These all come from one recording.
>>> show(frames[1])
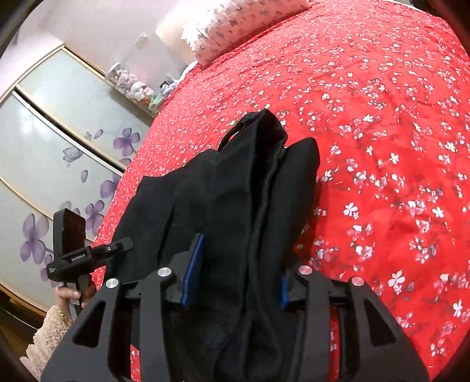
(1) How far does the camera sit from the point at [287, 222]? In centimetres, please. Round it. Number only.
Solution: 10
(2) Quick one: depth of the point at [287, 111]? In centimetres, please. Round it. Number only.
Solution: 21
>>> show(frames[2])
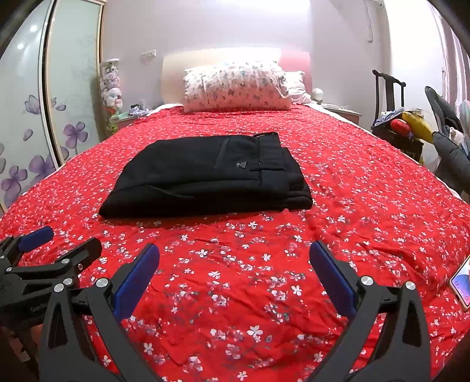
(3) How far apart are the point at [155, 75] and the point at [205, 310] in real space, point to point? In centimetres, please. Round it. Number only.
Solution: 211
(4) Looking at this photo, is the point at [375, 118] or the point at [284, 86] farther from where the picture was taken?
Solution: point at [375, 118]
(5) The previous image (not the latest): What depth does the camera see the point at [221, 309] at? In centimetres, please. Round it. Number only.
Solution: 9
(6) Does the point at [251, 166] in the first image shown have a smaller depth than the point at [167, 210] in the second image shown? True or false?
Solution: true
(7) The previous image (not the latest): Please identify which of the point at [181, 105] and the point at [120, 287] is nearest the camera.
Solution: point at [120, 287]
